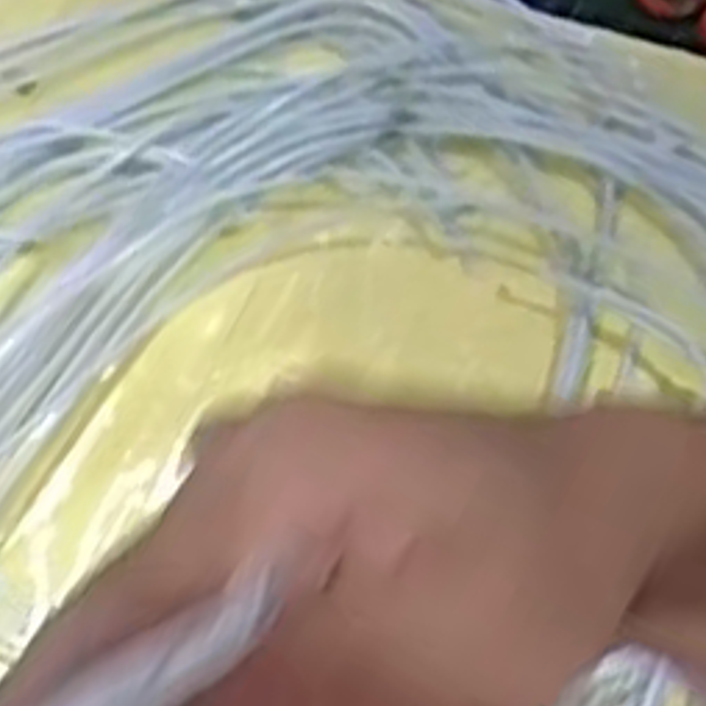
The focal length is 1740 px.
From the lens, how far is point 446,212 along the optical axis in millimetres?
880

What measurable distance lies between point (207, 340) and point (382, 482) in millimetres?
576

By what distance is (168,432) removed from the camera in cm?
82.0

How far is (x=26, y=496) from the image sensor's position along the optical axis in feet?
2.633

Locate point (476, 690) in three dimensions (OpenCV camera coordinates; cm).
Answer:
(2.0, 5.4, 28.2)

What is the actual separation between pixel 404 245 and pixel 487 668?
0.607m

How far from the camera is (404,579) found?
27.4 centimetres

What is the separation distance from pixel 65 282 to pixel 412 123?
0.195 m

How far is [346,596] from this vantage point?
268mm

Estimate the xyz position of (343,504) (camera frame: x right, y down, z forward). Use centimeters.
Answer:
(-0.1, 2.3, 26.9)

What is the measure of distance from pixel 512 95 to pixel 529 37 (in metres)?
0.042

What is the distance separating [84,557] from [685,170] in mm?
347

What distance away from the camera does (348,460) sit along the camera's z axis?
27.2cm

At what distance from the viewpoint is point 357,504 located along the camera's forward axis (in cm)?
27.0

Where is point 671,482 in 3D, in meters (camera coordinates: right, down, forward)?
(0.060, 0.025, 0.328)

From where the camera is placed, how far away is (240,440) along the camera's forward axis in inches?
10.56

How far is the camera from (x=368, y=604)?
0.270 metres

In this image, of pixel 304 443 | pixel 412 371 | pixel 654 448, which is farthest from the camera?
pixel 412 371

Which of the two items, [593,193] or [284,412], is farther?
[593,193]

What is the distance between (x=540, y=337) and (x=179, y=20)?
28.2cm

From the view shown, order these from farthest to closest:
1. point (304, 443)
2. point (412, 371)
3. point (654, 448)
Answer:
point (412, 371) > point (654, 448) > point (304, 443)

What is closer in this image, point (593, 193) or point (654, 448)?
point (654, 448)
